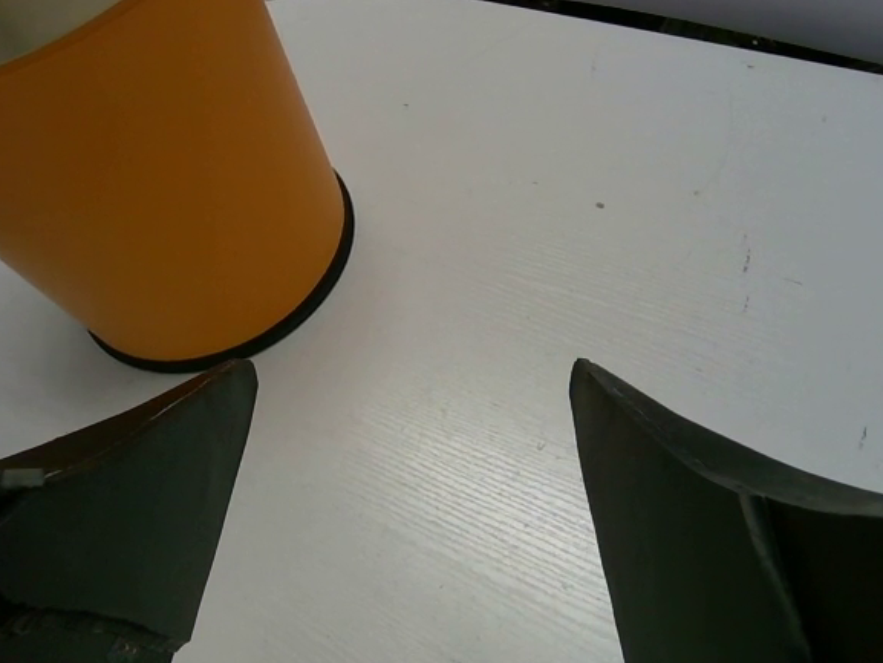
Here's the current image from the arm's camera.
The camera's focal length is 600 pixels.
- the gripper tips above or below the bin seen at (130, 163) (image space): below
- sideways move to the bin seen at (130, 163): left 14.2 centimeters
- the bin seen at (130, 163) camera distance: 28.7 centimeters
